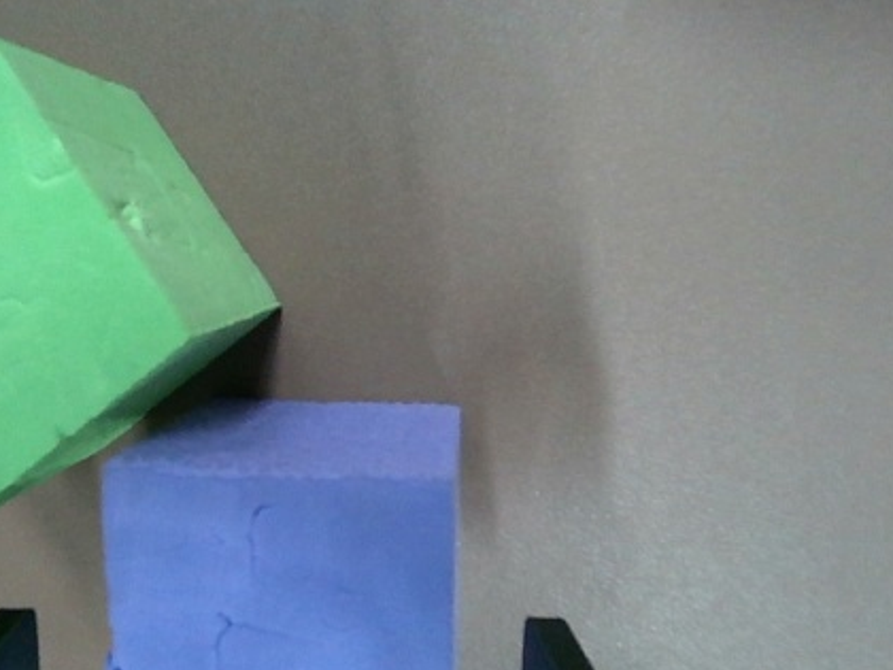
[request] To shift a zoomed-in viewing window from the purple block at (281, 530) over to the green block at (18, 269), would the window move left or right?
[reply] left
[request] Splitting the picture with one vertical line so the purple block at (281, 530) and the green block at (18, 269) land on different sides, which side gets the green block at (18, 269): right or left?
[reply] left
[request] If a level laser beam moves upward across the image from its bottom, which of the purple block at (281, 530) or the green block at (18, 269) does it cross first?
[reply] the purple block
